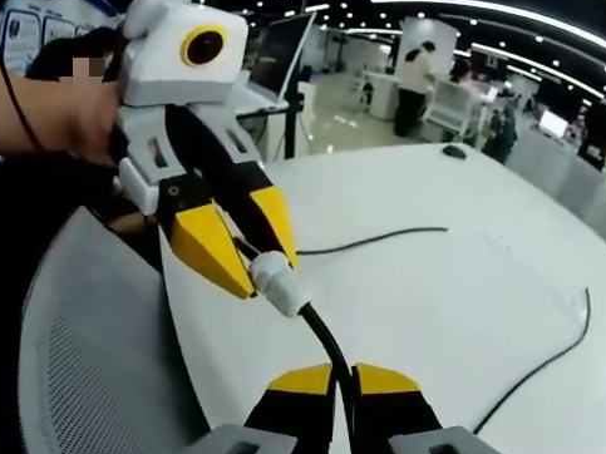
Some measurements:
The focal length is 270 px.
Prompt: The gland — how long is it?
1) 5 cm 2) 3 cm
Response: 2)

Prompt: What's the depth of the gland in this frame?
1) 6 cm 2) 12 cm
Response: 2)

